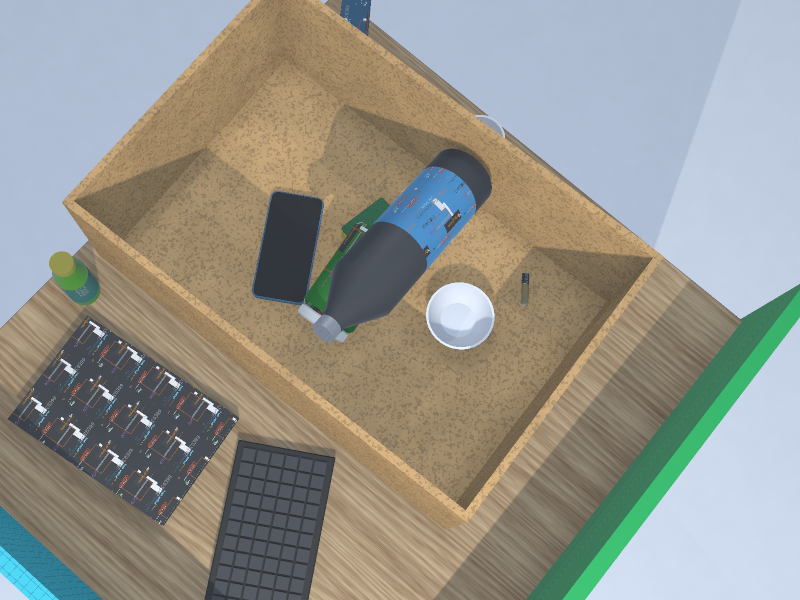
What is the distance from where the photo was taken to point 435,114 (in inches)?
53.25

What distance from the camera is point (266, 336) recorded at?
1.438m

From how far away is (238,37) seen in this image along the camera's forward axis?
133.9 centimetres

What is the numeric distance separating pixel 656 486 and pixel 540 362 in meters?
0.281

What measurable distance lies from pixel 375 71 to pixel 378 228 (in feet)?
0.739

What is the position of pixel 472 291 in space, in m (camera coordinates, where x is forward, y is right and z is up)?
(1.452, 0.100, 0.012)

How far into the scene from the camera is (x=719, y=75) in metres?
2.614

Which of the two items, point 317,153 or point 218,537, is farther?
point 317,153

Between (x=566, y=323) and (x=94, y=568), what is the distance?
2.322 feet

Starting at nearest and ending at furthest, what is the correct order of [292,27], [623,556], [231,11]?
[292,27]
[623,556]
[231,11]

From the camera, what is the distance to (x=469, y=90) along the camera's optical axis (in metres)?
2.555

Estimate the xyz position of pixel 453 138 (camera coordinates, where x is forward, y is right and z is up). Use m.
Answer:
(1.376, 0.070, 0.211)

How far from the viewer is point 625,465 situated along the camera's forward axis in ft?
4.702

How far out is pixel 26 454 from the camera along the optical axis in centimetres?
138.0

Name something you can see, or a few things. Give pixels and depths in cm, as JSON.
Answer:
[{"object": "book", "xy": [124, 420], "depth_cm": 138.3}, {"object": "phone", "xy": [288, 248], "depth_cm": 146.2}]

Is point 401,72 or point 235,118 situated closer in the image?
point 401,72

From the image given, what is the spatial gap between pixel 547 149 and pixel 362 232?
1262mm

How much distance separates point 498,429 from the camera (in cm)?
143.0
